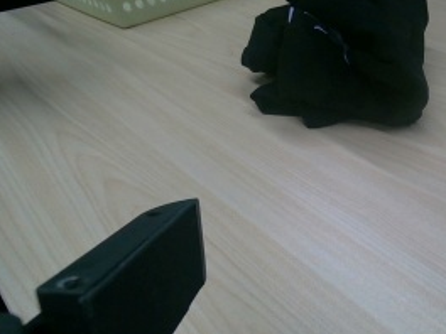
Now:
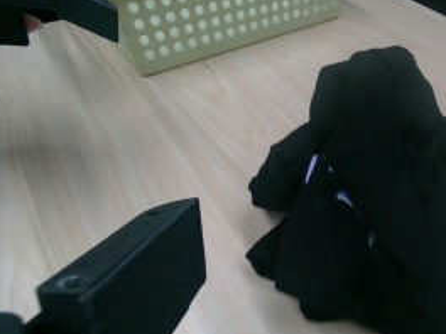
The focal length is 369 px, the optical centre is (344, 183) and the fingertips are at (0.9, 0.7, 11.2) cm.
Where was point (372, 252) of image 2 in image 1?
[349, 63]
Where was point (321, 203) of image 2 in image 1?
[305, 32]
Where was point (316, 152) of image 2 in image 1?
[292, 6]
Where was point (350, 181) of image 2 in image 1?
[325, 9]
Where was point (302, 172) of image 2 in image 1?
[285, 20]
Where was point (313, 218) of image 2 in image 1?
[300, 43]
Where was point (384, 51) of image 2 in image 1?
out of view
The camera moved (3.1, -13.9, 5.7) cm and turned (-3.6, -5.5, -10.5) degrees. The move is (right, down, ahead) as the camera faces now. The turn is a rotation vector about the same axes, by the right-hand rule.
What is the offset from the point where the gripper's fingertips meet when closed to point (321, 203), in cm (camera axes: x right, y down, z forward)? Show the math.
In image 1: (305, 32)
Lens distortion: small
With the camera's turn undone = (305, 32) rotated by (3.6, 5.5, 10.5) degrees = (371, 3)
Disparity in y = 3 − 203 = -200 px
Pixels from centre = 3 − 183 = -180 px
Depth = (focal length × move down − pixels from centre × move ahead) / disparity = (369 × (-13.9) − (-180) × 5.7) / (-200) = (-5129.1 − (-1026)) / (-200) = -4103.1 / (-200) = 20.5 cm
Right of the camera = (x − centre x) × depth / focal length = (321 − 344) × 20.5 / 369 = -1.3 cm
Down from the camera = (y − centre y) × depth / focal length = (203 − 183) × 20.5 / 369 = 1.1 cm
From the fingertips = (right, down, depth) − fingertips = (-1.3, 1.1, 20.5) − (0.9, 0.7, 11.2) = (-2.2, 0.4, 9.3) cm
If I closed now, would that point be between the fingertips? no
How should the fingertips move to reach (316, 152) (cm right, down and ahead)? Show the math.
In image 1: (292, 6)
Lens distortion: small
With the camera's turn undone = (292, 6) rotated by (3.6, 5.5, 10.5) degrees = (363, -26)
Disparity in y = -26 − 152 = -178 px
Pixels from centre = -26 − 183 = -209 px
Depth = (focal length × move down − pixels from centre × move ahead) / disparity = (369 × (-13.9) − (-209) × 5.7) / (-178) = (-5129.1 − (-1191.3)) / (-178) = -3937.8 / (-178) = 22.1 cm
Right of the camera = (x − centre x) × depth / focal length = (316 − 344) × 22.1 / 369 = -1.7 cm
Down from the camera = (y − centre y) × depth / focal length = (152 − 183) × 22.1 / 369 = -1.9 cm
From the fingertips = (right, down, depth) − fingertips = (-1.7, -1.9, 22.1) − (0.9, 0.7, 11.2) = (-2.6, -2.6, 10.9) cm
If I closed now, would that point be between the fingertips? no
